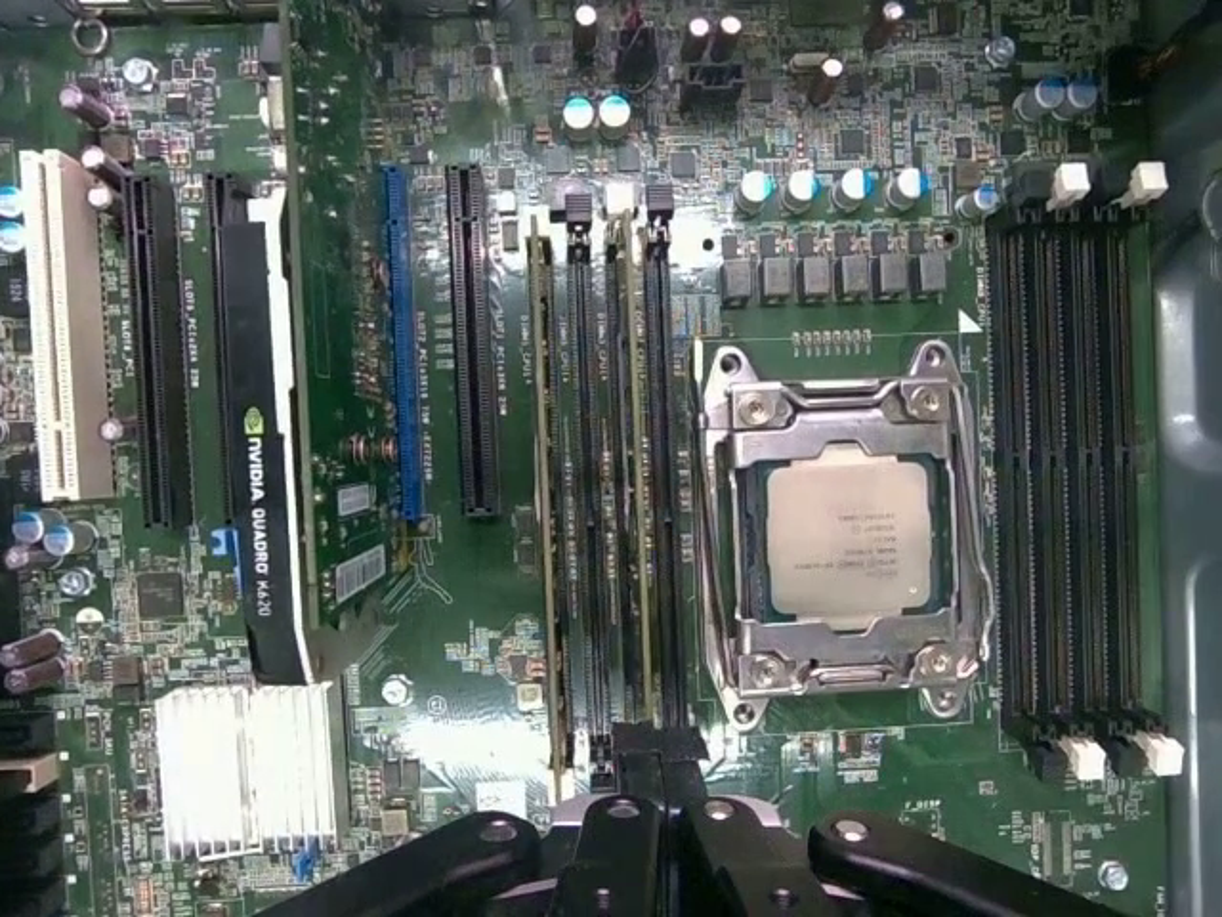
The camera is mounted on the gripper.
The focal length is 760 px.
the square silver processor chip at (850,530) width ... 1.7 inches
